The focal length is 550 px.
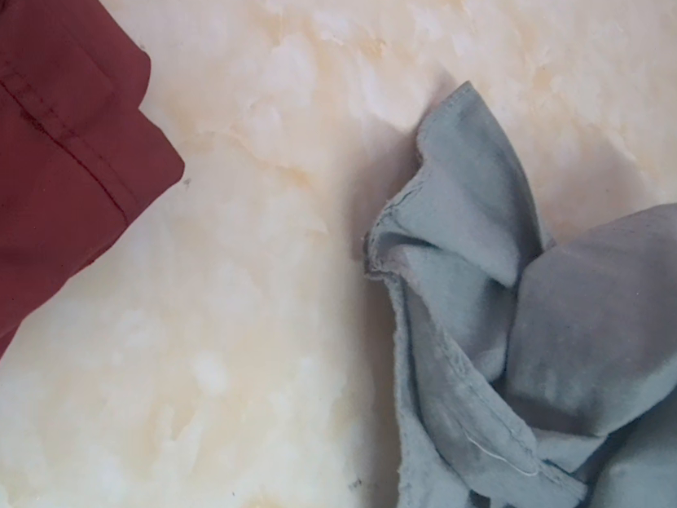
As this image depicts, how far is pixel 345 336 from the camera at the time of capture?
0.248 meters

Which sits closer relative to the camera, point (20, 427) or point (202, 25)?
point (20, 427)

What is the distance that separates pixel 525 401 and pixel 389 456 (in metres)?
0.070

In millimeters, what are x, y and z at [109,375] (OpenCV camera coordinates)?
(-81, 40, 179)

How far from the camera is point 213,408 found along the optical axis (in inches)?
8.06

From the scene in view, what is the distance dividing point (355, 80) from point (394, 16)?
1.59 inches

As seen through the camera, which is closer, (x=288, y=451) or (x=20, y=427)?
(x=20, y=427)

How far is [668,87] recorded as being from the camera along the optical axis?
16.93 inches

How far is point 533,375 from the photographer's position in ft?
0.918

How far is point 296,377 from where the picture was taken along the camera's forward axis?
0.230m

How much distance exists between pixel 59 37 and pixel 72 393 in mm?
110

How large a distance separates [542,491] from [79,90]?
23.9cm

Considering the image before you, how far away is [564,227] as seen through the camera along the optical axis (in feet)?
1.152

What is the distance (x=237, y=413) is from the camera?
21.1 cm

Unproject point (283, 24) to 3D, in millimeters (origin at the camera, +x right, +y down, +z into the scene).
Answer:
(-25, -90, 233)

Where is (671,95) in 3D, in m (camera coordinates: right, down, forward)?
(0.213, -0.098, 0.433)

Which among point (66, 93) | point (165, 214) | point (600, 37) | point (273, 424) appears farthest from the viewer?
point (600, 37)

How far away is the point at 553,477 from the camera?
0.263m

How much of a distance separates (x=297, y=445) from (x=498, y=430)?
7.8 cm

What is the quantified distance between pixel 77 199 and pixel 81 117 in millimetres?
26

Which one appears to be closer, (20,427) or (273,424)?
(20,427)

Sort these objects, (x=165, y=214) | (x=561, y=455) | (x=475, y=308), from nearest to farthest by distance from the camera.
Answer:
1. (x=165, y=214)
2. (x=561, y=455)
3. (x=475, y=308)

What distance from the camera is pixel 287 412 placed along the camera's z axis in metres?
0.227
